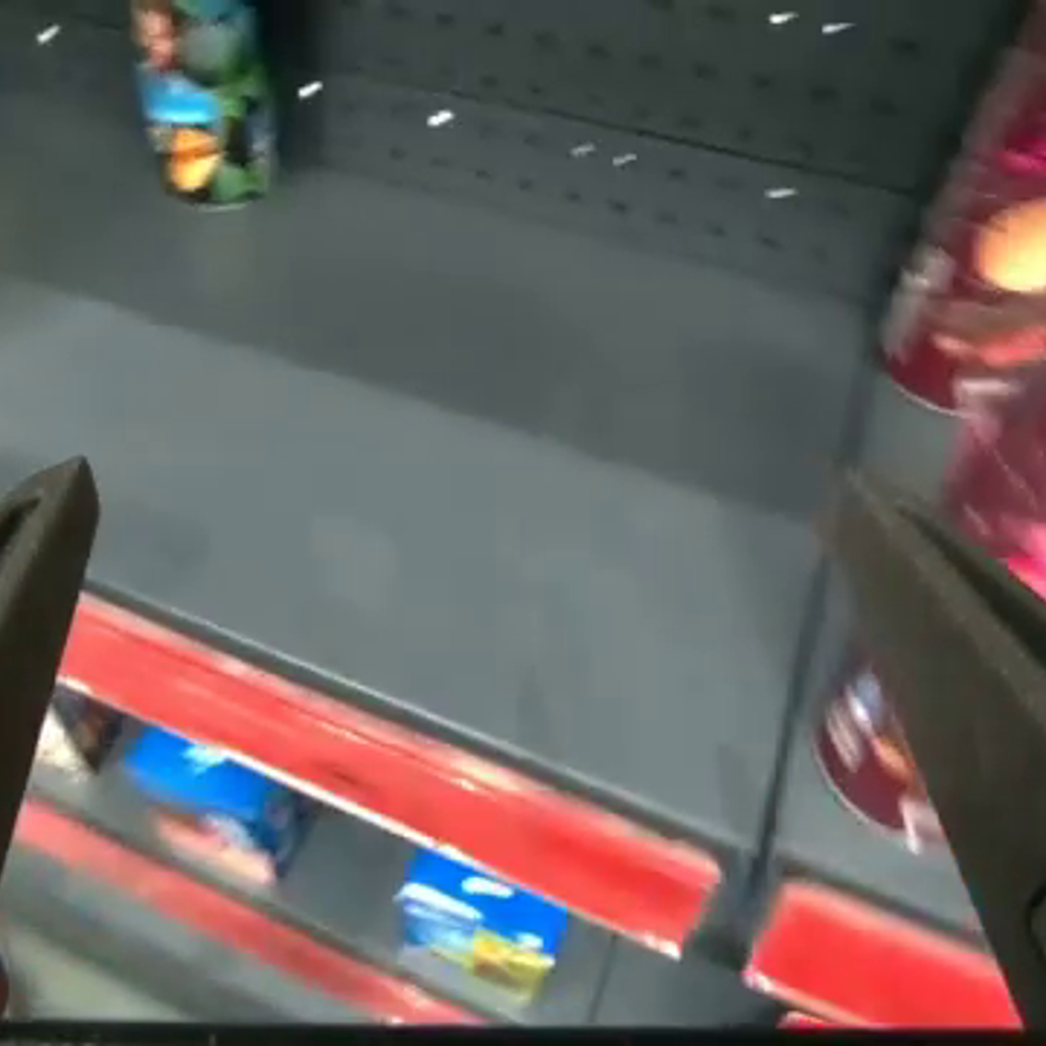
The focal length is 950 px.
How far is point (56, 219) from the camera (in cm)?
48.4
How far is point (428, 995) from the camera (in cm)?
60.9
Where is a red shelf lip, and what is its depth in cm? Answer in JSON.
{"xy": [640, 881], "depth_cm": 29.9}
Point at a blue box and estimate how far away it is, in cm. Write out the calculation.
Pixel: (483, 925)
Opposite edges: (399, 890), (556, 957)
Span in pixels = √((556 − 399)² + (957 − 890)²) = 171 px
True span ≈ 9.3 cm
Distance = focal length × true span / span in pixels = 950 × 9.3 / 171 = 51.7 cm
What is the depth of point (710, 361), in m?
0.42
